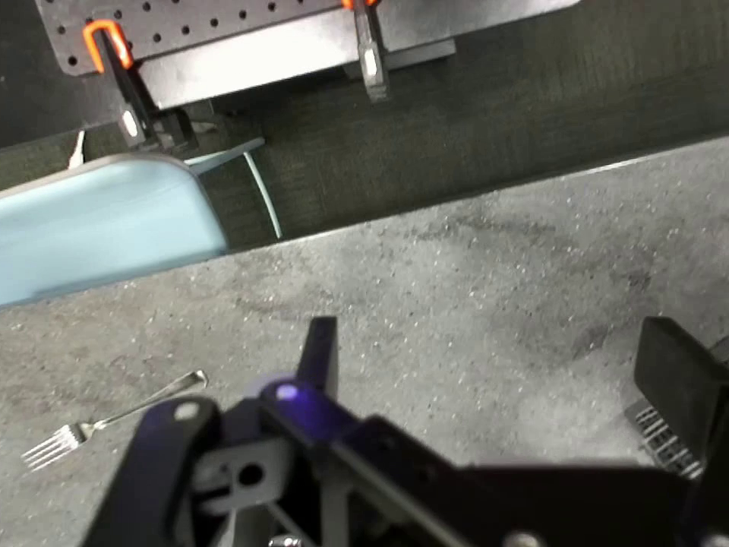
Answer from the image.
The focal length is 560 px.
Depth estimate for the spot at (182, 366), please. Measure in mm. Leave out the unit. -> 555
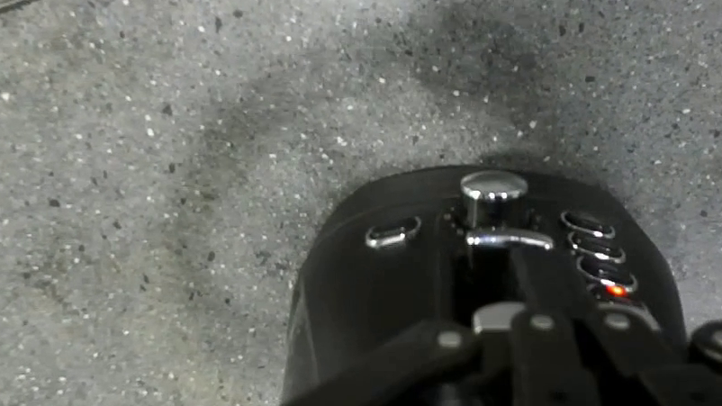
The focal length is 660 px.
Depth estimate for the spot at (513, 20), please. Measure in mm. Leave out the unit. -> 259
